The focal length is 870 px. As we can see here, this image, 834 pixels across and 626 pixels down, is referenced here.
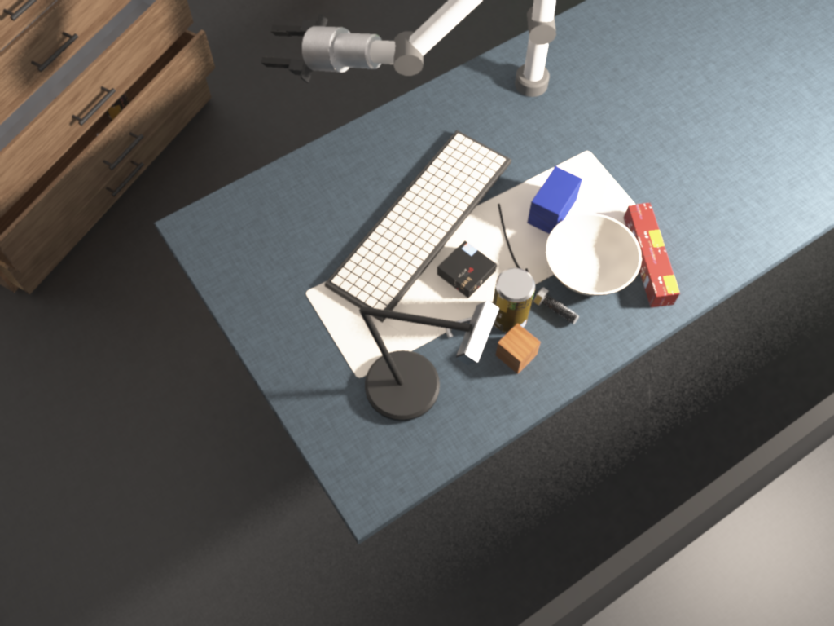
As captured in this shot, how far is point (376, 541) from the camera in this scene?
197.9 cm

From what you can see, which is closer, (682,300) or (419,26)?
(682,300)

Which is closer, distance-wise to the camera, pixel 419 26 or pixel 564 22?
pixel 564 22

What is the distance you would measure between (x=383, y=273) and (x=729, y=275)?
638 mm

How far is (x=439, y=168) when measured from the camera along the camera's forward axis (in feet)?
5.590

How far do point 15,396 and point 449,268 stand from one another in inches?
48.12

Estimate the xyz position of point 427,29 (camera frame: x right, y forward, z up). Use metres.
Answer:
(0.019, 1.521, 0.493)

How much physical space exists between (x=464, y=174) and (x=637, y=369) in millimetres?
784

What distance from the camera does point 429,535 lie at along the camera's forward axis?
6.518 ft

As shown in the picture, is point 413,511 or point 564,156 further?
point 413,511

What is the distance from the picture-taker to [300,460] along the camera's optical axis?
2068 millimetres

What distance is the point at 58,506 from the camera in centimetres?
201.6

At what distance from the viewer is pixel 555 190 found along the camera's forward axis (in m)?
1.609

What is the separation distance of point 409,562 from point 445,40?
1591 mm

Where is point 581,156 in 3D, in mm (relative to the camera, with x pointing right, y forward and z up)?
(326, 1736, 312)

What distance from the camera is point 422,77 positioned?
2630mm

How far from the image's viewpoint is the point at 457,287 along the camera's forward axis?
1583 mm
